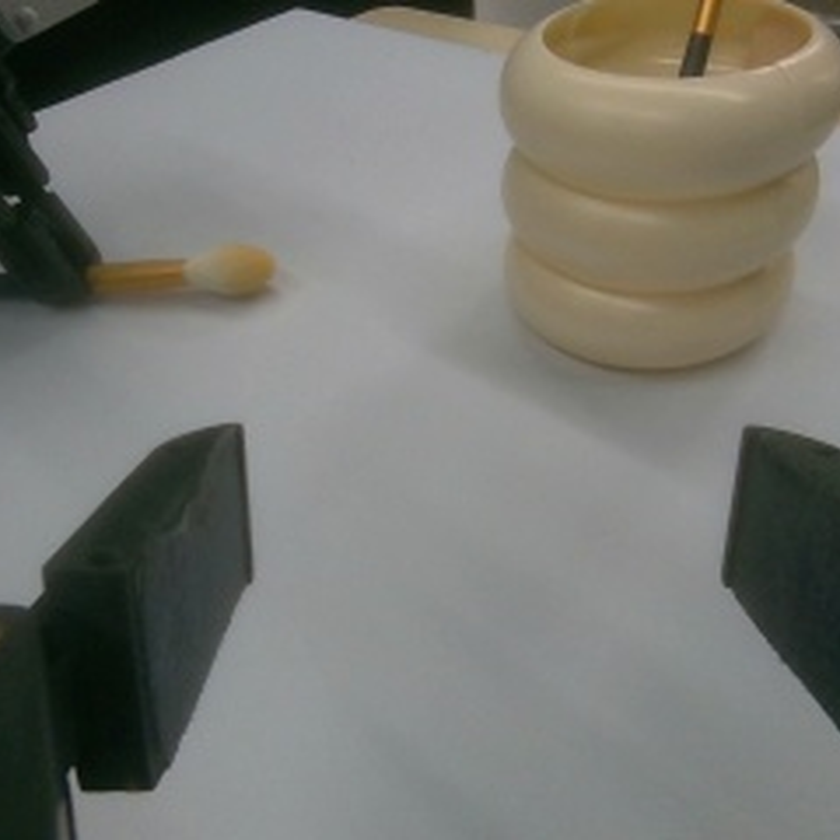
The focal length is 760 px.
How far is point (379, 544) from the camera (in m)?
0.226
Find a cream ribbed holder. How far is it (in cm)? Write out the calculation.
Location: (659, 176)
Opposite edges: (505, 185), (817, 185)
Span in the image = 817 - 505 = 312 px
Actual span ≈ 9.5 cm
Depth = focal length · actual span / span in the image = 760 · 9.5 / 312 = 23.1 cm
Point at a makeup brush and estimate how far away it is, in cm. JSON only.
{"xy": [232, 271], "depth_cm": 31.2}
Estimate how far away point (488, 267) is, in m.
0.323
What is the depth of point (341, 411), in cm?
26.9
